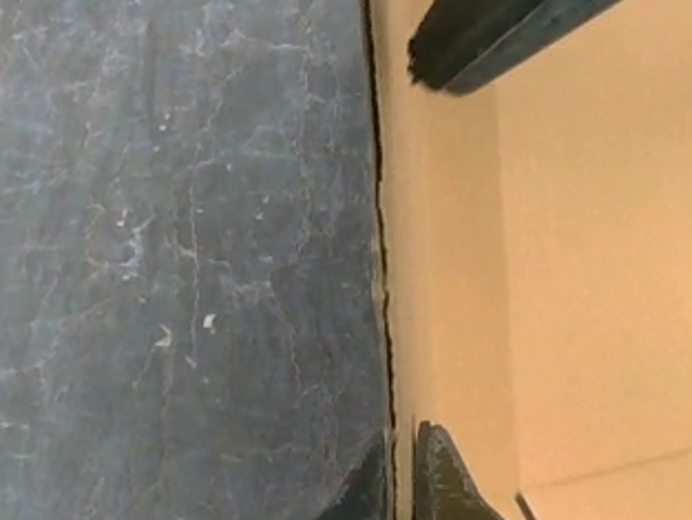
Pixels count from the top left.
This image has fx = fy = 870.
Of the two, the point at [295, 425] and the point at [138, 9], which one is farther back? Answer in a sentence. I think the point at [138, 9].
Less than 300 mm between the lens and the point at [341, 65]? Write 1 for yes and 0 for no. 0
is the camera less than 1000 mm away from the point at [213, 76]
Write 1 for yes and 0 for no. 1
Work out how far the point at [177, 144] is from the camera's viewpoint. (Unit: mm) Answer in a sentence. I'd estimate 502 mm.
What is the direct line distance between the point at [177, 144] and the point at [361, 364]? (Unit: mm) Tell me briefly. Close to 163 mm.
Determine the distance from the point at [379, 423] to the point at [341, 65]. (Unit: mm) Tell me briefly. Estimated: 211 mm.
